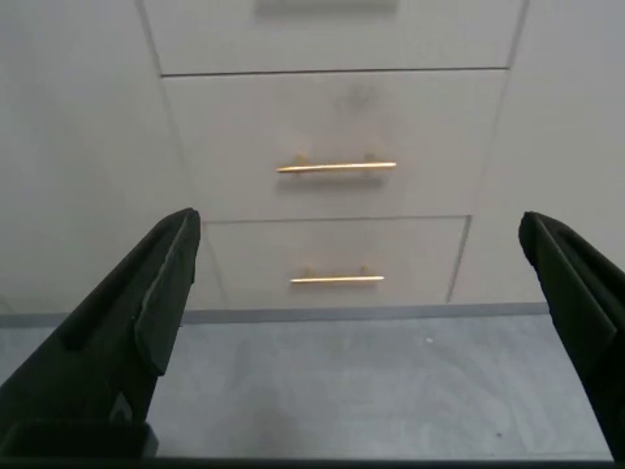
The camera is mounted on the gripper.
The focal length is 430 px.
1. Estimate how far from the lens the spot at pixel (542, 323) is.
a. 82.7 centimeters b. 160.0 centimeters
a
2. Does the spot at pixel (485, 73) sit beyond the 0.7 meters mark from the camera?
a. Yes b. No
b
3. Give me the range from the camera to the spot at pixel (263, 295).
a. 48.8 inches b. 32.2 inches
b
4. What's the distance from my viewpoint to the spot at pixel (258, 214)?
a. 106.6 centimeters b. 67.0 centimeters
b
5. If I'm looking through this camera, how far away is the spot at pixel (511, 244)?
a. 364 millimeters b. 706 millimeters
b
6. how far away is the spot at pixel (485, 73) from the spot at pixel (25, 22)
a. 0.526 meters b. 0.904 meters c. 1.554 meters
a
